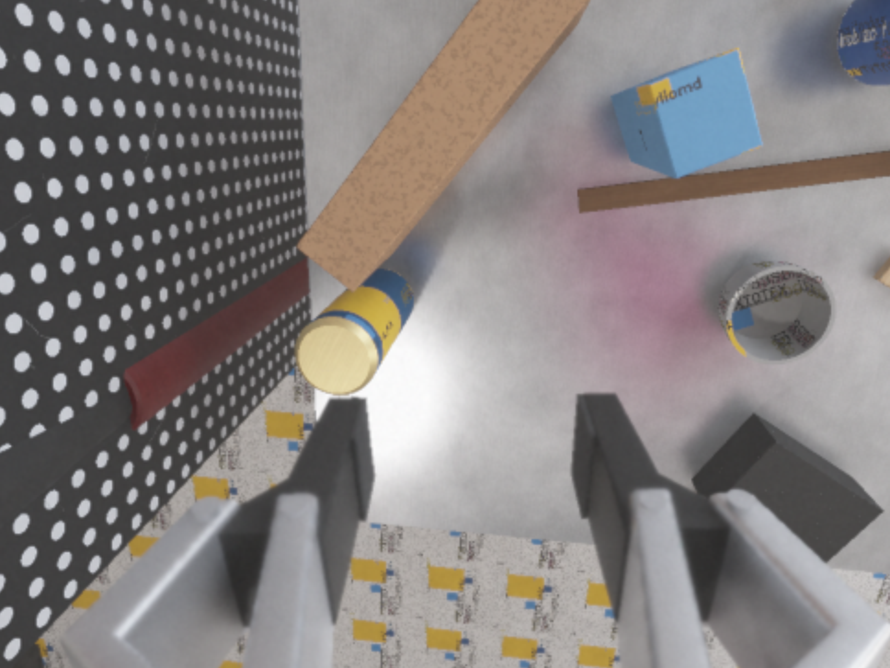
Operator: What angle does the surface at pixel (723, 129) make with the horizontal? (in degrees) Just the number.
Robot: 0
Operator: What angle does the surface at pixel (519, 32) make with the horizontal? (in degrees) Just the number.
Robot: 0
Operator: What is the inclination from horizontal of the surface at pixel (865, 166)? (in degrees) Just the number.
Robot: 0
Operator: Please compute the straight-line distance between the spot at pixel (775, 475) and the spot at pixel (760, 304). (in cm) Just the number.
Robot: 13.3
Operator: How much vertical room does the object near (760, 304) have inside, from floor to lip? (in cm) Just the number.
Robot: 3.5
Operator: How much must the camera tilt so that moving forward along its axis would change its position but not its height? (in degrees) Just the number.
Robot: 69
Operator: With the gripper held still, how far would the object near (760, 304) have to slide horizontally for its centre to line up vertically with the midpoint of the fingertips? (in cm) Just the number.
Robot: 20.8
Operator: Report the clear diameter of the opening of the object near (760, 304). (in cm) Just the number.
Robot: 6.9
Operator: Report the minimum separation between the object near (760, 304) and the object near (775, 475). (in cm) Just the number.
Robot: 5.8
